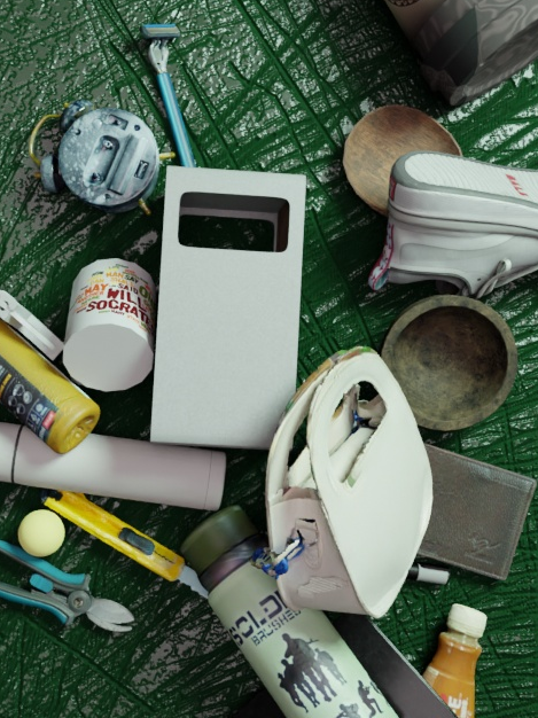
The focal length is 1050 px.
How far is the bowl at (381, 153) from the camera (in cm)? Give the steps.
Edge pixels: (352, 189), (439, 122)
True size across the line of sight: about 10.1 cm
Size in the image = sqrt((439 - 352)^2 + (189 - 122)^2) = 110 px
Depth = focal length * true size / size in the image = 1050 * 10.1 / 110 = 96.4 cm
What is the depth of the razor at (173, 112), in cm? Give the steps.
Edge pixels: (166, 23), (183, 166)
True size across the line of sight: about 13.3 cm
Size in the image = sqrt((183 - 166)^2 + (166 - 23)^2) = 144 px
Depth = focal length * true size / size in the image = 1050 * 13.3 / 144 = 97.0 cm
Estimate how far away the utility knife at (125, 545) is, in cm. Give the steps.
Edge pixels: (46, 492), (208, 593)
True size across the line of sight: about 17.0 cm
Size in the image = sqrt((208 - 46)^2 + (593 - 492)^2) = 191 px
Depth = focal length * true size / size in the image = 1050 * 17.0 / 191 = 93.5 cm
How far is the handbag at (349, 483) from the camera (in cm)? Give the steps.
Edge pixels: (356, 347), (356, 615)
True size across the line of sight: about 21.8 cm
Size in the image = 615 - 347 = 268 px
Depth = focal length * true size / size in the image = 1050 * 21.8 / 268 = 85.4 cm
